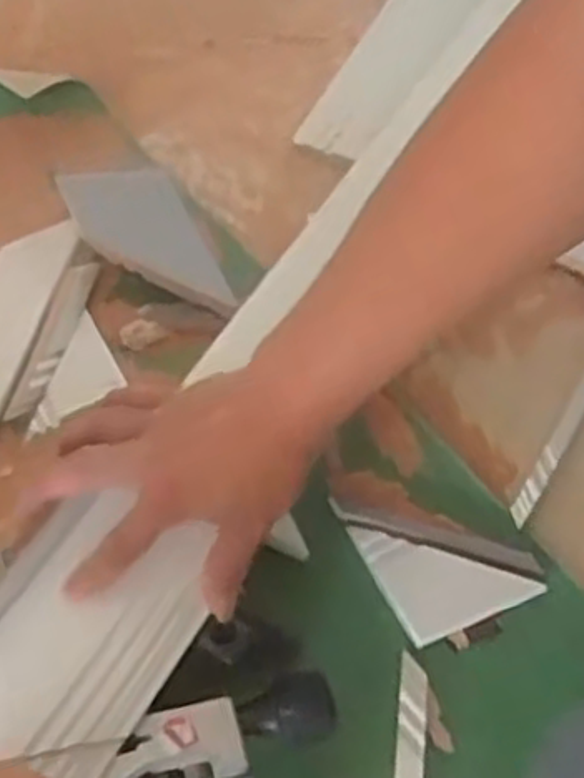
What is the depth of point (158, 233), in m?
0.843
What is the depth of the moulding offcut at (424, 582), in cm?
70.7
